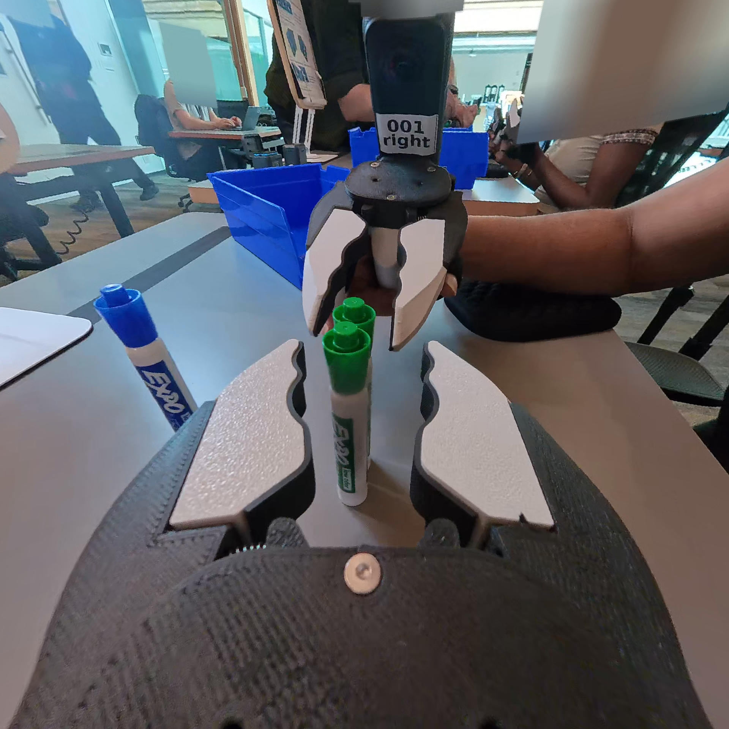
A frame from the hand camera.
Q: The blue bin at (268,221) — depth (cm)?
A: 37.2 centimeters
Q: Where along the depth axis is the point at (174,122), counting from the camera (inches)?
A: 111.2 inches
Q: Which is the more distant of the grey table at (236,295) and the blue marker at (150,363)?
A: the grey table
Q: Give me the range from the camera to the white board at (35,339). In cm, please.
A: 30.9 centimeters
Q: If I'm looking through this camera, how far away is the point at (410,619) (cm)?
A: 4.5 centimeters
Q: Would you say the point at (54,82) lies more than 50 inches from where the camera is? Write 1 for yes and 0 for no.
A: 1
